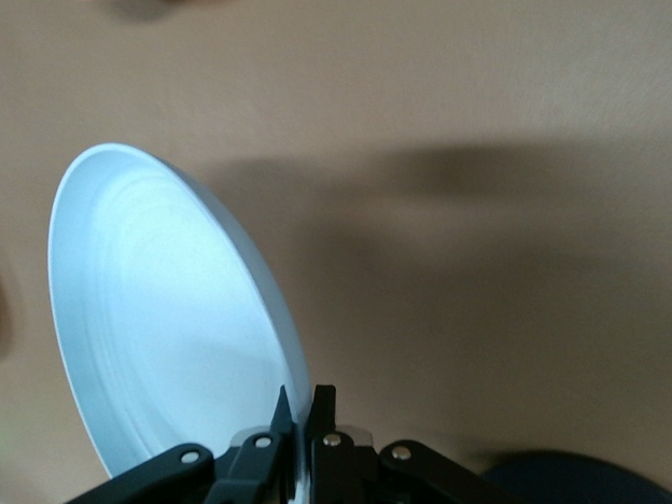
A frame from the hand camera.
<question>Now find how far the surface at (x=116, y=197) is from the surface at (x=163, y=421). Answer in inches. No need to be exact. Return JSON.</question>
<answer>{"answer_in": 5}</answer>
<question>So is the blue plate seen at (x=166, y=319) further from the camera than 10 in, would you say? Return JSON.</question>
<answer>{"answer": false}</answer>
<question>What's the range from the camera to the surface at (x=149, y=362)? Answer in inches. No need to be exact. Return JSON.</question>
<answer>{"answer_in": 9}</answer>
